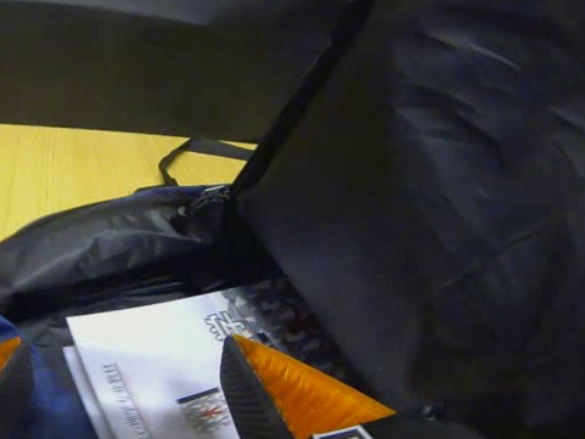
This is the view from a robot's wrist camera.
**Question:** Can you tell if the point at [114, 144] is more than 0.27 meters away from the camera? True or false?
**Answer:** true

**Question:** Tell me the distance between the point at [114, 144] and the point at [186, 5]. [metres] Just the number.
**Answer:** 0.217

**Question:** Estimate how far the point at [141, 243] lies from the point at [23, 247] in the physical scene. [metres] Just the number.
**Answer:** 0.066

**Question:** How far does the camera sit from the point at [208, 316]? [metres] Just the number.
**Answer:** 0.201

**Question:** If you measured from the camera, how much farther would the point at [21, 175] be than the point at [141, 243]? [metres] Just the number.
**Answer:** 0.110

